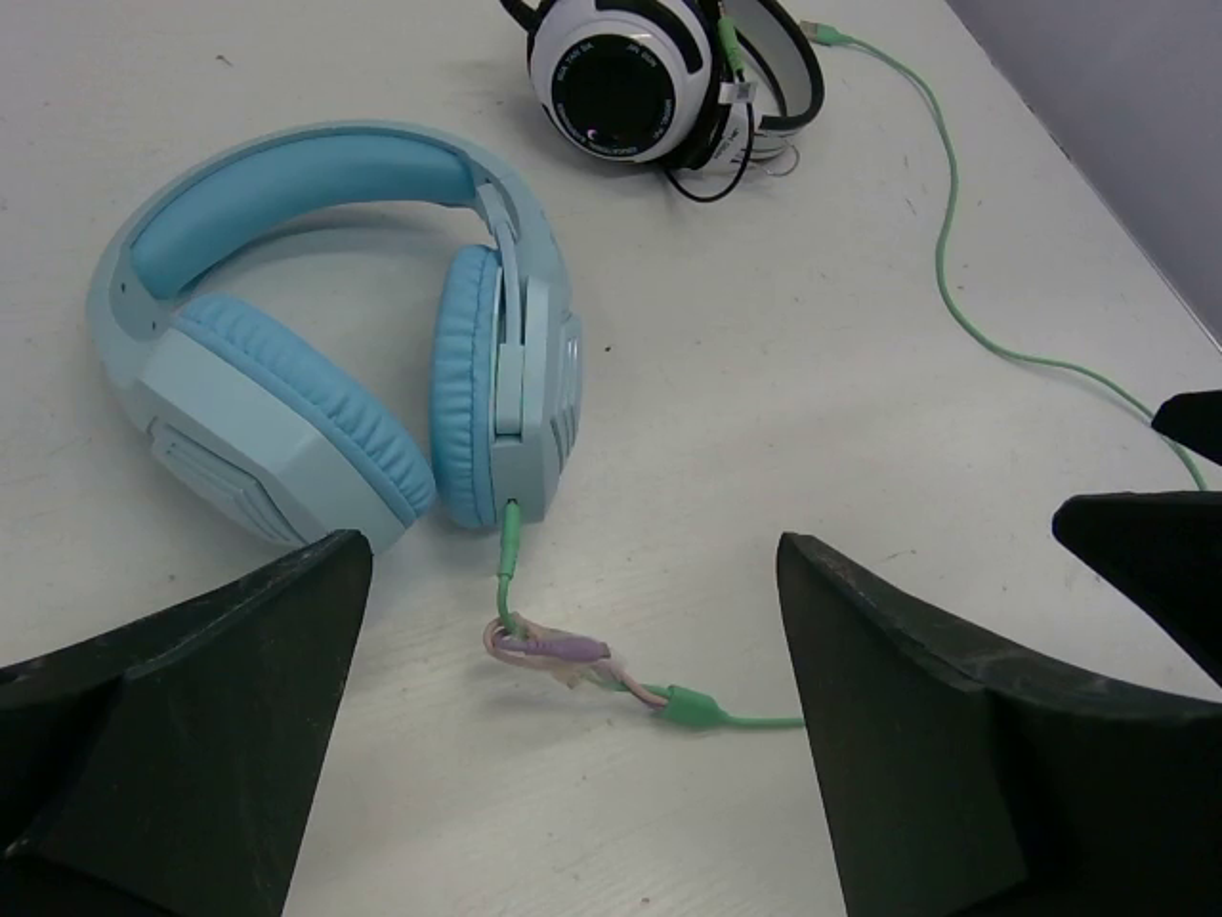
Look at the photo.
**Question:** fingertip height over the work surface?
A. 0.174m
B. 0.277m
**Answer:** A

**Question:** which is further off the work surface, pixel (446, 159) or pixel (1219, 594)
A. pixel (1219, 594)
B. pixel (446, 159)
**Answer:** A

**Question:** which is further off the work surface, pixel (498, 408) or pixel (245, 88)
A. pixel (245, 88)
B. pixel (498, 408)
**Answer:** B

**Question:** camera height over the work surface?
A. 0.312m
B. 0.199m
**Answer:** A

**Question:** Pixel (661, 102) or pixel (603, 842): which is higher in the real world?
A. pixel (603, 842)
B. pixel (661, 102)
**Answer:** B

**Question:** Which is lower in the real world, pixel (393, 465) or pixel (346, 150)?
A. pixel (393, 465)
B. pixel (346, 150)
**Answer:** B

